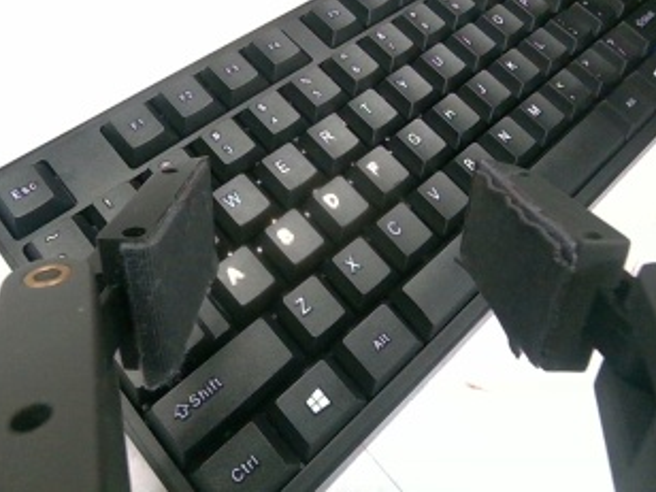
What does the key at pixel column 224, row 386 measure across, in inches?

0.6 inches

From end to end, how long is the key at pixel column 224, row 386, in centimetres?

3.8 centimetres

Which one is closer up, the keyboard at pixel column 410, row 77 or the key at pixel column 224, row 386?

the key

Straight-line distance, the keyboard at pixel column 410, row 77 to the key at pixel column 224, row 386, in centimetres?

12.1 centimetres

